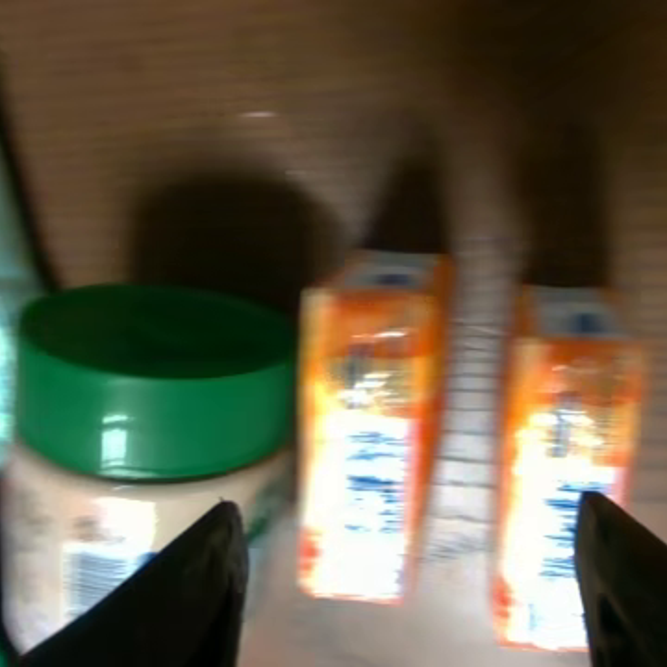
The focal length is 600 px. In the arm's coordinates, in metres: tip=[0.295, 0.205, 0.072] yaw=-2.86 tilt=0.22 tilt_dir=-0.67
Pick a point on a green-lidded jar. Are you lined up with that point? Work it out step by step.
Green-lidded jar: at (154, 364)
Spot straight below the gripper: (418, 457)
Error right in the image ~ -0.053 m
Error up in the image ~ 0.021 m
Image right, in the arm's axes = (cos(yaw), sin(yaw)) = (cos(-2.86), sin(-2.86)) = (-0.961, -0.278)
Image up, in the arm's axes = (-sin(yaw), cos(yaw)) = (0.278, -0.961)
Move = error right * image right + error up * image up = -0.053 * (-0.961, -0.278) + 0.021 * (0.278, -0.961) = (0.057, -0.005) m
Target = tip + move = (0.295, 0.205) + (0.057, -0.005) = (0.352, 0.200) m
Length of the move = sqrt(0.057**2 + (-0.005)**2) = 0.057 m
Lined up (within 0.02 m)? 0.057 >= 0.02, so no
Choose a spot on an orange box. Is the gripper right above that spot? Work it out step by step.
Orange box: at (575, 360)
Spot straight below the gripper: (418, 457)
Error right in the image ~ 0.030 m
Error up in the image ~ 0.022 m
Image right, in the arm's axes = (cos(yaw), sin(yaw)) = (cos(-2.86), sin(-2.86)) = (-0.961, -0.278)
Image up, in the arm's axes = (-sin(yaw), cos(yaw)) = (0.278, -0.961)
Move = error right * image right + error up * image up = 0.030 * (-0.961, -0.278) + 0.022 * (0.278, -0.961) = (-0.023, -0.029) m
Target = tip + move = (0.295, 0.205) + (-0.023, -0.029) = (0.272, 0.176) m
Length of the move = sqrt((-0.023)**2 + (-0.029)**2) = 0.037 m
Lined up (within 0.02 m)? 0.037 >= 0.02, so no
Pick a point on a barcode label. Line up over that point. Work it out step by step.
Barcode label: at (100, 567)
Spot straight below the gripper: (418, 457)
Error right in the image ~ -0.066 m
Error up in the image ~ -0.024 m
Image right, in the arm's axes = (cos(yaw), sin(yaw)) = (cos(-2.86), sin(-2.86)) = (-0.961, -0.278)
Image up, in the arm's axes = (-sin(yaw), cos(yaw)) = (0.278, -0.961)
Move = error right * image right + error up * image up = -0.066 * (-0.961, -0.278) + (-0.024) * (0.278, -0.961) = (0.057, 0.041) m
Target = tip + move = (0.295, 0.205) + (0.057, 0.041) = (0.352, 0.246) m
Length of the move = sqrt(0.057**2 + 0.041**2) = 0.070 m
Lined up to begin with (within 0.02 m)? 0.070 >= 0.02, so no
